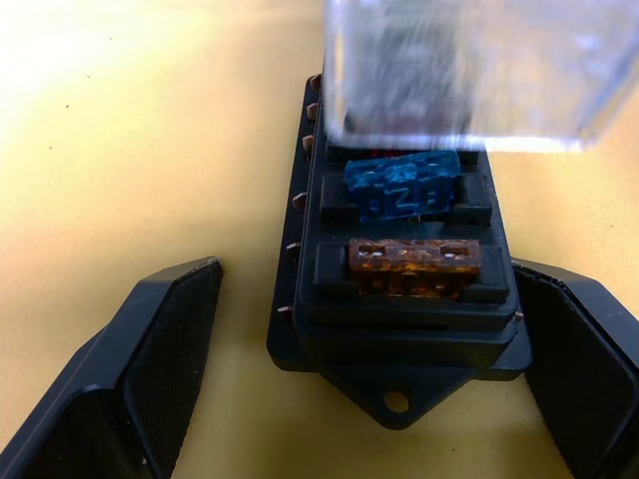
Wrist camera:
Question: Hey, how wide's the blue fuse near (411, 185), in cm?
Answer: ~1.2cm

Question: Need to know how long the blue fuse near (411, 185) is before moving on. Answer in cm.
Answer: ~2.1cm

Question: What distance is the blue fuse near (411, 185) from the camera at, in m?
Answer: ~0.075m

